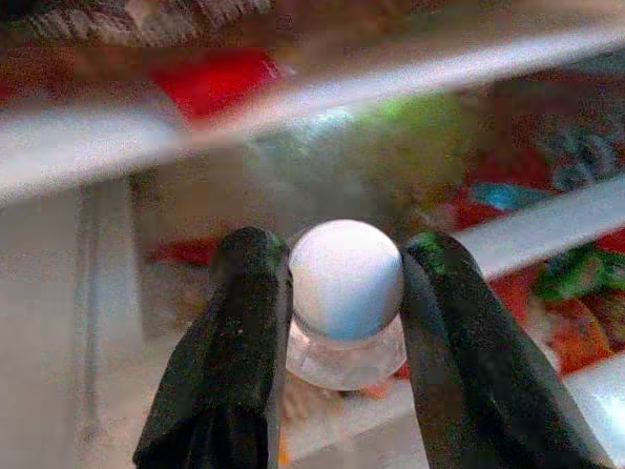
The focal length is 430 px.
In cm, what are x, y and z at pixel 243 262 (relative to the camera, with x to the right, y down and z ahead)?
(-1.4, 0.5, 8.4)

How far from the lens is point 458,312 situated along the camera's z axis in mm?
68

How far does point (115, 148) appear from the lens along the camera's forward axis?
11.9 cm

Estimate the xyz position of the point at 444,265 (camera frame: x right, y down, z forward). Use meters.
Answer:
(0.026, 0.006, 0.082)

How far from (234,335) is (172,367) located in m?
0.012

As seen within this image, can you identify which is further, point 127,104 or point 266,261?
point 127,104

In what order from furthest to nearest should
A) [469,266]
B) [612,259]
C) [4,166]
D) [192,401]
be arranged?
1. [612,259]
2. [4,166]
3. [469,266]
4. [192,401]

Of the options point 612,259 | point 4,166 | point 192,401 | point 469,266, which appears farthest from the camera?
point 612,259

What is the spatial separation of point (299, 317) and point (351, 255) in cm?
1.8

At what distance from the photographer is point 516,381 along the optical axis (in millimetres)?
59

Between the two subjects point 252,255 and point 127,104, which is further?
point 127,104

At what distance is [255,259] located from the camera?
0.085 m

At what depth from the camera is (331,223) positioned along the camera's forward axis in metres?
0.099

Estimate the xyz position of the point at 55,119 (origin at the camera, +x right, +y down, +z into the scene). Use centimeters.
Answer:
(-7.2, -3.2, 11.8)

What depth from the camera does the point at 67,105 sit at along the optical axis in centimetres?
12.0

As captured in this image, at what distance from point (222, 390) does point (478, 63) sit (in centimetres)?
11.5

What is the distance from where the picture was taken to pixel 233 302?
0.229 ft

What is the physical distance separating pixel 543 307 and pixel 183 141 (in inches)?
14.86

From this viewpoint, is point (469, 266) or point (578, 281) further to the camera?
point (578, 281)

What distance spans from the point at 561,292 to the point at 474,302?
1.238ft

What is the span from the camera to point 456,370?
63 mm

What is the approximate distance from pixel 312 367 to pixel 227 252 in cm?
3.7

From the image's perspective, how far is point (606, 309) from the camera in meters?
0.409
